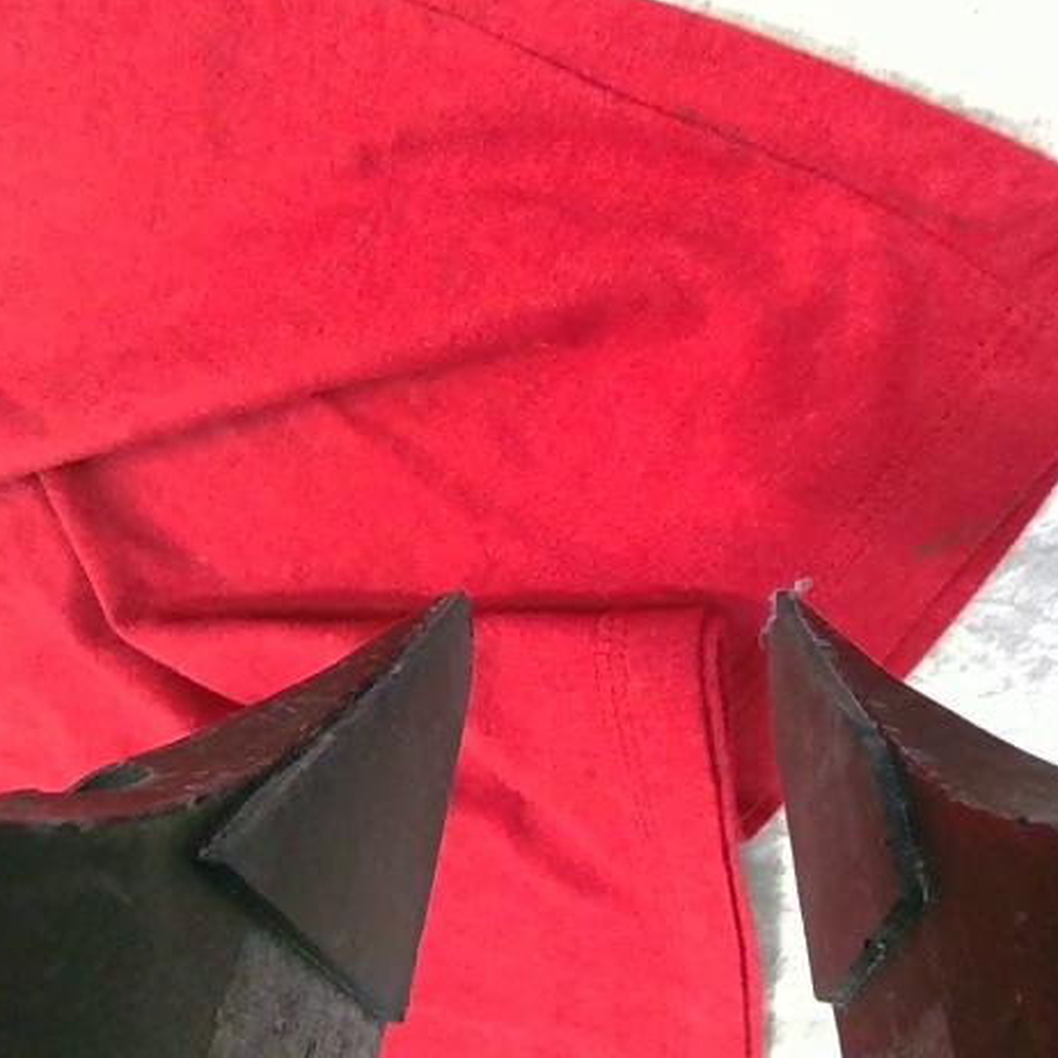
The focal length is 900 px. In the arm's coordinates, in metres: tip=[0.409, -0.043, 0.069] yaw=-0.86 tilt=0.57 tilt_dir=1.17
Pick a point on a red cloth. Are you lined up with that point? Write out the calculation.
Red cloth: pixel (337, 291)
Going straight down, the gripper lands at: (693, 501)
Offset right in the image: about -0.083 m
Offset up in the image: about 0.043 m
Image right, in the arm's axes = (cos(yaw), sin(yaw)) = (cos(-0.86), sin(-0.86)) = (0.652, -0.758)
Image up, in the arm's axes = (-sin(yaw), cos(yaw)) = (0.758, 0.652)
Move = offset right * image right + offset up * image up = -0.083 * (0.652, -0.758) + 0.043 * (0.758, 0.652) = (-0.022, 0.091) m
Target = tip + move = (0.409, -0.043) + (-0.022, 0.091) = (0.387, 0.048) m
Distance to move = sqrt((-0.022)^2 + 0.091^2) = 0.094 m
Lined up (within 0.02 m)? 0.094 >= 0.02, so no
